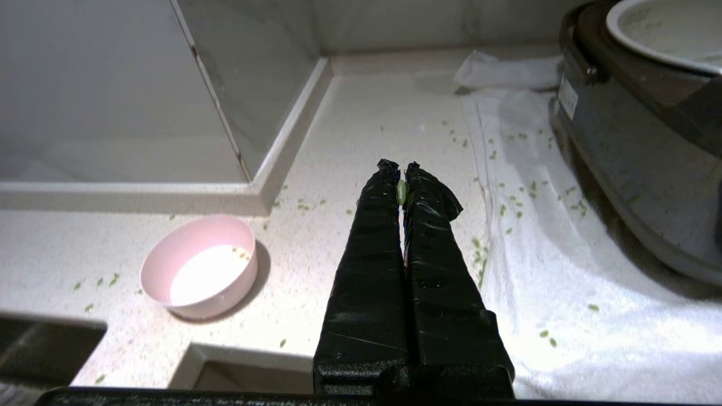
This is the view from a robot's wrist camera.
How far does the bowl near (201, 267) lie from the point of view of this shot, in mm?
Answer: Roughly 419 millimetres from the viewpoint.
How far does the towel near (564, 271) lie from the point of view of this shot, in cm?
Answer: Roughly 36.2 centimetres.
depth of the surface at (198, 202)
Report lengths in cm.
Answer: That's 47.4 centimetres.
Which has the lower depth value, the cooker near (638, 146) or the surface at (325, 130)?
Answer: The nearer one is the cooker near (638, 146).
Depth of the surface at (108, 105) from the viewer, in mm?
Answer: Around 408 millimetres.
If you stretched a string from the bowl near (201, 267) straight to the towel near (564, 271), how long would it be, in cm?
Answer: I'd say 38.8 centimetres.
